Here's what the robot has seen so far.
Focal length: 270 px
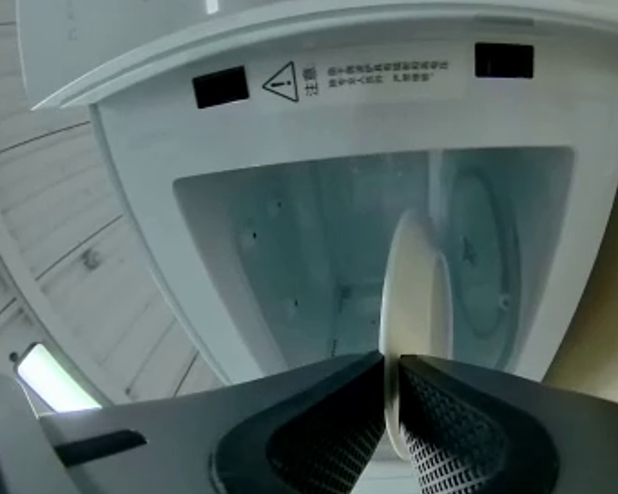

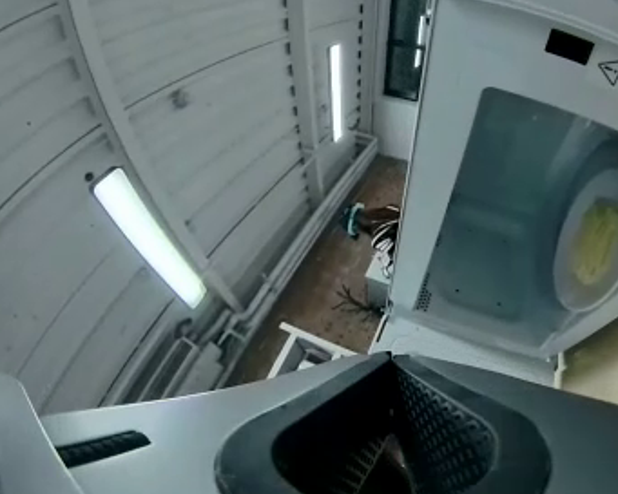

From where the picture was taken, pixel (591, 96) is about 3.0 inches away.
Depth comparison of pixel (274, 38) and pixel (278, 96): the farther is pixel (278, 96).
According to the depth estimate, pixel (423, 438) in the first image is 3.4 inches from the camera.
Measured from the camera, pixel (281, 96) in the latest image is 107.5 inches away.
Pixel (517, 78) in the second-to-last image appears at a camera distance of 2.7 inches.
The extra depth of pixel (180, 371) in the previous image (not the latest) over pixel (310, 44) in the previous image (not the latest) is 90.3 inches.
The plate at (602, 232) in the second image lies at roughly 6.5 inches from the camera.
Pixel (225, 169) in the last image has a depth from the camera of 97.9 inches.
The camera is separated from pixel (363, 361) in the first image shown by 4.0 inches.
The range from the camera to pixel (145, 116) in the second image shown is 67.9 inches.
